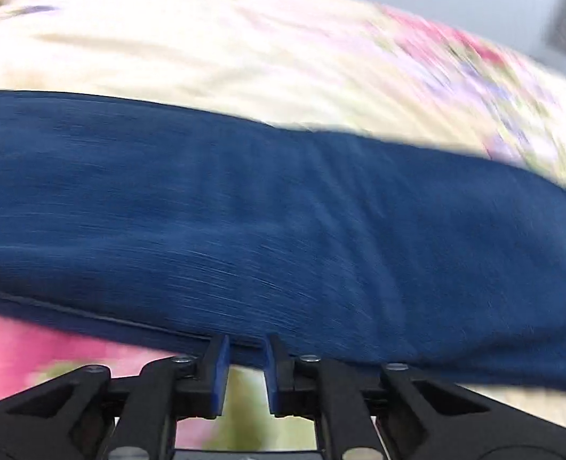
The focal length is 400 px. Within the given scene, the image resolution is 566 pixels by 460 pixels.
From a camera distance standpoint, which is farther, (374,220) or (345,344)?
(374,220)

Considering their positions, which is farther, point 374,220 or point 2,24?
point 2,24

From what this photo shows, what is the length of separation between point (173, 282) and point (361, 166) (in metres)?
0.162

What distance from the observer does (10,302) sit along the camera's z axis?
5.94 inches

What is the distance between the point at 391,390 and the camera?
0.087 m

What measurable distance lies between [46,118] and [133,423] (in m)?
0.251

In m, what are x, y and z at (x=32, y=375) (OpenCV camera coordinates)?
(-0.101, 0.059, 0.130)

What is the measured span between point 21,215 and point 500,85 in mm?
643

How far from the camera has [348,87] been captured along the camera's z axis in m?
0.376

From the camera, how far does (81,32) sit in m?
0.340

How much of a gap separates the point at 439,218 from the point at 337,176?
0.075m

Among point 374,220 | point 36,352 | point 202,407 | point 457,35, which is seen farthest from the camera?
point 457,35

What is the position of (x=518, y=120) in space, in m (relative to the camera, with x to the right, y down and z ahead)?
(0.319, -0.147, 0.452)

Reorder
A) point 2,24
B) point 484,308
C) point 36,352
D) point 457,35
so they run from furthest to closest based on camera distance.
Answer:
point 457,35 → point 2,24 → point 484,308 → point 36,352

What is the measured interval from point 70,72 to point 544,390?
42.4 centimetres

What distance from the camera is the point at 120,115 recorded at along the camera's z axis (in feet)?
0.855

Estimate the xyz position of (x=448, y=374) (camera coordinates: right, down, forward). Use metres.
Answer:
(0.086, 0.072, 0.180)

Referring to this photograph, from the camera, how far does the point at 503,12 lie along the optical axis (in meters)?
1.596

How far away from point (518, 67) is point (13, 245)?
0.838 m

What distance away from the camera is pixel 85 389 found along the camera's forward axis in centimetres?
7.6

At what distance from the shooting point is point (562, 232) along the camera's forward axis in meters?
0.296

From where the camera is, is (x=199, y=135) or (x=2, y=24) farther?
(x=2, y=24)

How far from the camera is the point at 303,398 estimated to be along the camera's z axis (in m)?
0.095
